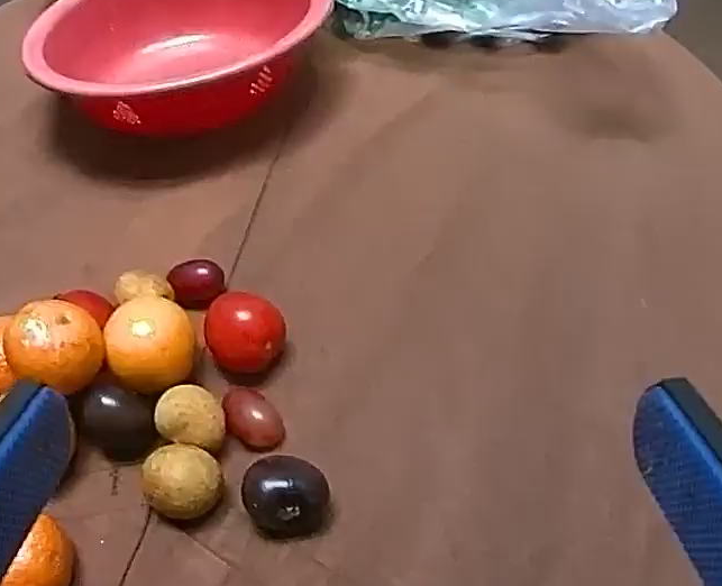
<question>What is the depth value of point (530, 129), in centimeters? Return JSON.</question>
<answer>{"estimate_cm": 37.7}</answer>
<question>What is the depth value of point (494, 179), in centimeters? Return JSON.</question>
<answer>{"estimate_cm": 34.8}</answer>
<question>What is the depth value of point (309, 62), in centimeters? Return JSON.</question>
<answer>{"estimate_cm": 43.7}</answer>
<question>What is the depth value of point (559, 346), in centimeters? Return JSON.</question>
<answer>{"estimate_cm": 27.7}</answer>
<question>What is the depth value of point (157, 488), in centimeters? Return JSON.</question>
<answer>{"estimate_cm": 22.0}</answer>
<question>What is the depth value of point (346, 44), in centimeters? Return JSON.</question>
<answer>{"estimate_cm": 45.0}</answer>
